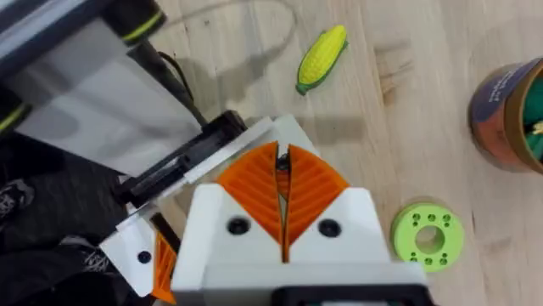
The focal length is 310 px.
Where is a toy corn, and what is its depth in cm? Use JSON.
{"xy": [322, 54], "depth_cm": 36.2}
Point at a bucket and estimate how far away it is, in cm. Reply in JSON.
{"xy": [513, 102], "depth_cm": 31.4}
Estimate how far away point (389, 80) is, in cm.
39.7
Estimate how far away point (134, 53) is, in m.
0.206
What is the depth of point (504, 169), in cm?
40.9
